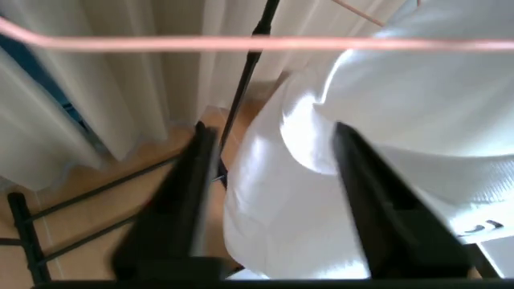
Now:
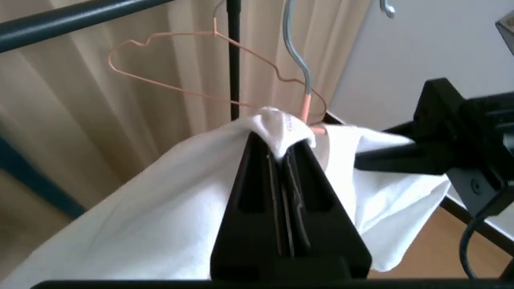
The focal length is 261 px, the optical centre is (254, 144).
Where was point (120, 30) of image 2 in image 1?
out of view
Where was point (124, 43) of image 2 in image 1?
out of view
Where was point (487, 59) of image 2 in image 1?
out of view
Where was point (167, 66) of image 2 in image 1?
out of view
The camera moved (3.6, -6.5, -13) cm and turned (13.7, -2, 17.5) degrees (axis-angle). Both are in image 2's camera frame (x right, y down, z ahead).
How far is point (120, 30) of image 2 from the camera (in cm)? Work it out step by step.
In image 1: out of view, so can't triangulate
Depth ~ 50.6 cm
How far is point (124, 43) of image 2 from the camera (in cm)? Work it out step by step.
In image 1: out of view, so can't triangulate
Depth ~ 52.2 cm
